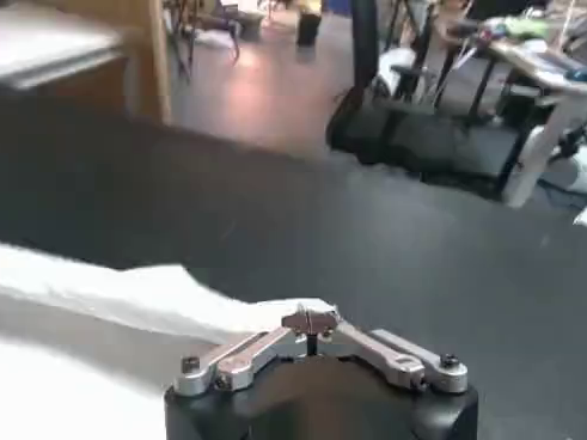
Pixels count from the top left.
From where the picture was taken, the point at x=175, y=232 is about 40.4 cm away.
The camera sees the point at x=178, y=108 at a depth of 285.5 cm.
In camera coordinates, the point at x=411, y=75 has a depth of 170.9 cm.
The point at x=175, y=232 lies at a distance from the point at x=178, y=108 of about 268.6 cm.
The distance from the camera to the point at x=136, y=61 is 117.2 cm.
The point at x=201, y=182 lies at roughly 49.2 cm from the camera.
A string stretched from the point at x=411, y=75 to the point at x=201, y=182 would measure 148.9 cm.
The camera's distance to the point at x=328, y=104 comes out to 336.0 cm.
